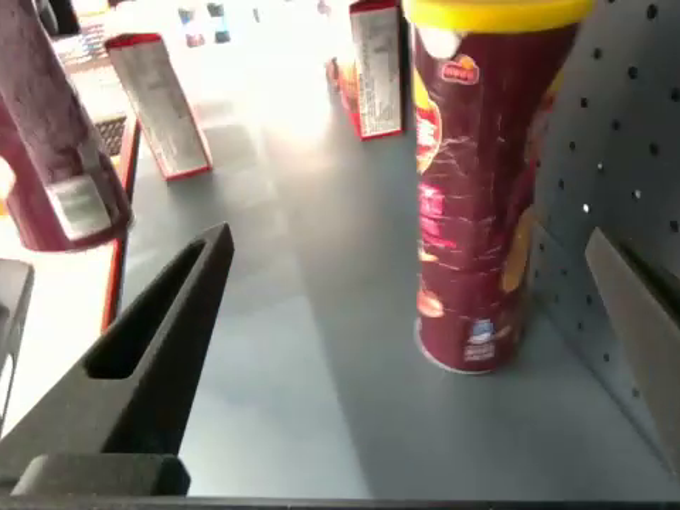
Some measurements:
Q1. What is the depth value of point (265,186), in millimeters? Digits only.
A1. 479

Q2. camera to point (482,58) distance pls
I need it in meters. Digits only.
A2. 0.151

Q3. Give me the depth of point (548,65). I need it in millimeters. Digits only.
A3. 154

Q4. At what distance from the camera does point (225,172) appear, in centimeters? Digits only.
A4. 50.8

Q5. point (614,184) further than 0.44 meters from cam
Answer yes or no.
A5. no

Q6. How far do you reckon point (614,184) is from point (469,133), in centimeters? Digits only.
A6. 10.3

